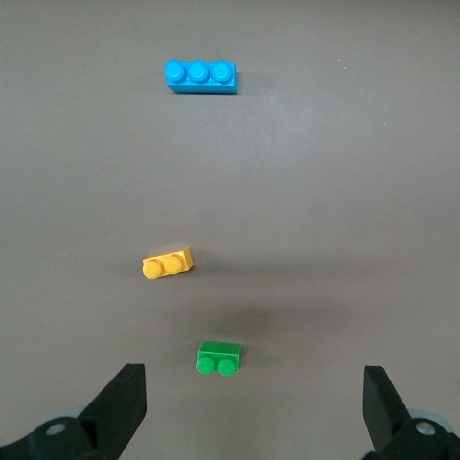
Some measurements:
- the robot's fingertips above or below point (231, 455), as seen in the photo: above
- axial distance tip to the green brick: 0.388 meters
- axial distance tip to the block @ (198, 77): 0.360 meters
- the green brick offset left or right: 0.080 meters to the left
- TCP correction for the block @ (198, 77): 0.100 meters to the left, then 0.245 meters up
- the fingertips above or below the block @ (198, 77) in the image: below
